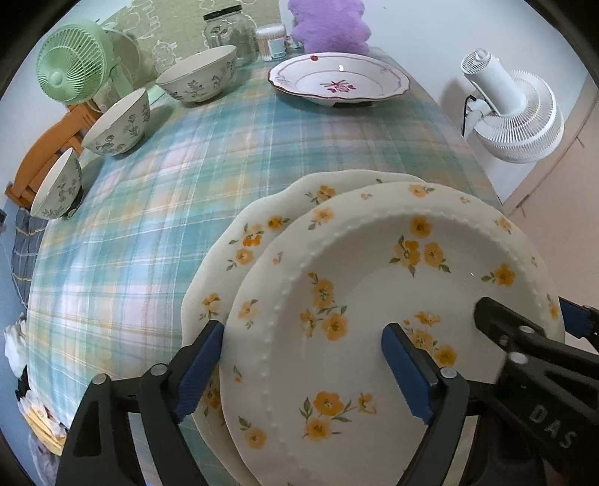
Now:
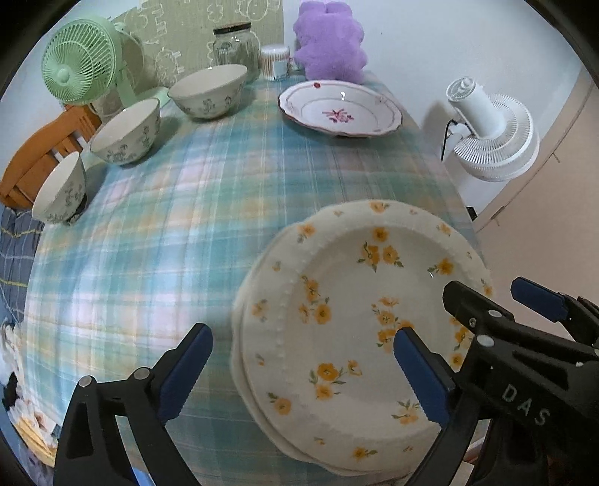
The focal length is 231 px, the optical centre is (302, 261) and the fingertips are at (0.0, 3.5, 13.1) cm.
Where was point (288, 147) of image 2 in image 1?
[279, 120]
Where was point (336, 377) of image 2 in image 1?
[340, 412]
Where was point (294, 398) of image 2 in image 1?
[271, 431]
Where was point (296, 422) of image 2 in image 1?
[268, 461]
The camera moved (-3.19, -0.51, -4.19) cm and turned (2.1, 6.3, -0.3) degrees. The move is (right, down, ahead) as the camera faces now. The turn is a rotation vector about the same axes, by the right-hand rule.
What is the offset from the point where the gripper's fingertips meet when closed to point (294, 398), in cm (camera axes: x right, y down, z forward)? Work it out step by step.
Match in image 1: (271, 431)
Lens distortion: too large to triangulate
Depth by eye ≈ 12.4 cm
Right of the camera ≈ -0.5 cm
Down from the camera ≈ 8.5 cm
From the fingertips = (right, down, depth) − fingertips = (-0.5, 8.5, 12.4) − (0.0, 3.5, 13.1) = (-0.5, 5.0, -0.7) cm
Between the fingers? no
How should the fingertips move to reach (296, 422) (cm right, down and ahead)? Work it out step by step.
Match in image 1: (268, 461)
Lens distortion: too large to triangulate
Depth by eye ≈ 11.4 cm
Right of the camera ≈ -0.3 cm
Down from the camera ≈ 9.7 cm
From the fingertips = (right, down, depth) − fingertips = (-0.3, 9.7, 11.4) − (0.0, 3.5, 13.1) = (-0.3, 6.2, -1.7) cm
Between the fingers? no
